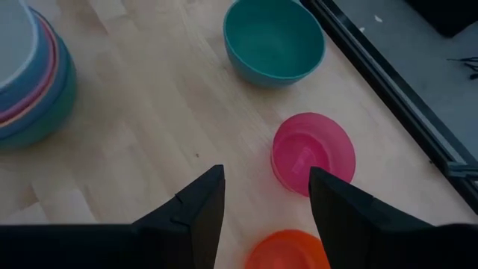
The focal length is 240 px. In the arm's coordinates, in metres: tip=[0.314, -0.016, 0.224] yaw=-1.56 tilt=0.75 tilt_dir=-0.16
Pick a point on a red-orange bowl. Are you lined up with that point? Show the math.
Red-orange bowl: pixel (287, 250)
Going straight down, the gripper lands at: (222, 213)
Offset right in the image ≈ 0.088 m
Offset up in the image ≈ -0.046 m
Image right, in the arm's axes = (cos(yaw), sin(yaw)) = (cos(-1.56), sin(-1.56)) = (0.011, -1.000)
Image up, in the arm's axes = (-sin(yaw), cos(yaw)) = (1.000, 0.011)
Move = offset right · image right + offset up · image up = 0.088 · (0.011, -1.000) + (-0.046) · (1.000, 0.011) = (-0.045, -0.089) m
New position = tip + move = (0.314, -0.016) + (-0.045, -0.089) = (0.269, -0.105) m
Distance to move = √((-0.045)² + (-0.089)²) = 0.100 m
Lined up (within 0.02 m)? 0.100 ≥ 0.02, so no
